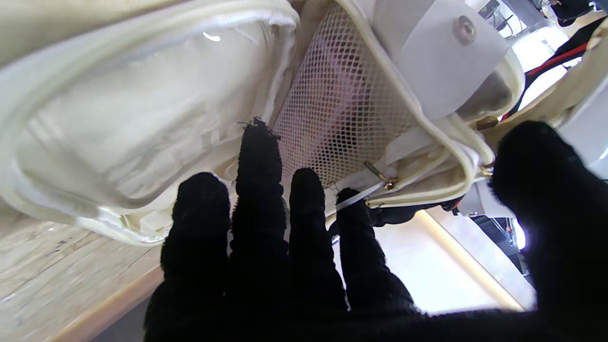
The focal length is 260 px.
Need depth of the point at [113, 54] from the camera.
8.8 cm

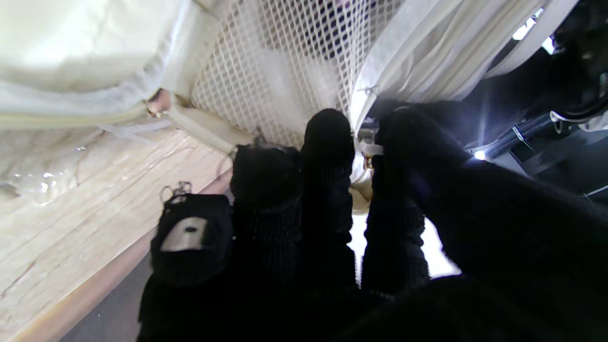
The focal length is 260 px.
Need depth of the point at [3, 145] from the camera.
11.2 cm

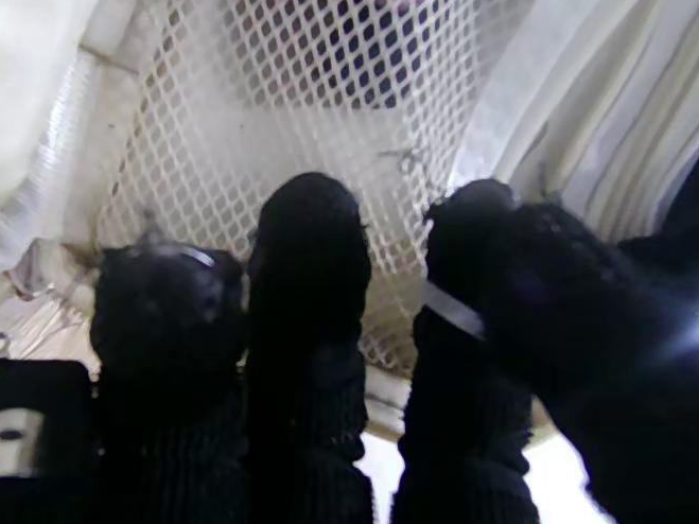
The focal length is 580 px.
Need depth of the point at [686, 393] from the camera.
6.4 cm

